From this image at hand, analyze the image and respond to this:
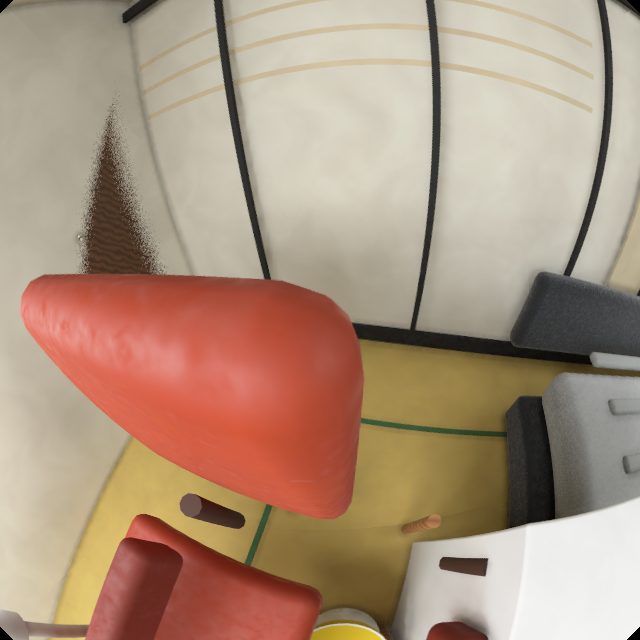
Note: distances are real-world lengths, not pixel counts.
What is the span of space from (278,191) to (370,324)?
3.276 ft

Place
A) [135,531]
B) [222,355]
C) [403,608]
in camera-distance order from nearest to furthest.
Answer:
[222,355] < [135,531] < [403,608]

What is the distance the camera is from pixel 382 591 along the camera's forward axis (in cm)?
69.1

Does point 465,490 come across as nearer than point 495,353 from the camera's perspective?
Yes

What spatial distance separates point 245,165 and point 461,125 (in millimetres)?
1023

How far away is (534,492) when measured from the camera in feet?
2.37

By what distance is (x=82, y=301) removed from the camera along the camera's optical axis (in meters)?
0.18

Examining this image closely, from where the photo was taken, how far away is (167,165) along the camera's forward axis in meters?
1.26

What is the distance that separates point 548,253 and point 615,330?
76.7 cm

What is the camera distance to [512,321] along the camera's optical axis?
4.526ft

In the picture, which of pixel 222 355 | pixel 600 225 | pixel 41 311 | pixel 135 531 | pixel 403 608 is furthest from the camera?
pixel 600 225

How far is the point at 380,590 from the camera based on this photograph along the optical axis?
697 millimetres

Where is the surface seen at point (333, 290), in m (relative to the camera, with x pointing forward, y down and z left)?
(1.621, -0.180, -0.082)

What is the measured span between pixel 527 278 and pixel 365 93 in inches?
49.37

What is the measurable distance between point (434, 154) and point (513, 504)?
5.307 feet

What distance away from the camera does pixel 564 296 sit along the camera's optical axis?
3.176 feet

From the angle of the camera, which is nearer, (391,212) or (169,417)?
(169,417)

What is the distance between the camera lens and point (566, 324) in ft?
3.47

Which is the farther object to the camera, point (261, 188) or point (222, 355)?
point (261, 188)

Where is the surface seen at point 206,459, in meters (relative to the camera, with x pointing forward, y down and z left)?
(0.260, 0.161, 0.131)

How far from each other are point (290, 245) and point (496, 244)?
112.7 centimetres

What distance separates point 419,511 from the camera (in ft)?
3.14

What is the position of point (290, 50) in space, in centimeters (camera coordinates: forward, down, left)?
(73.7, -117.9, 12.9)
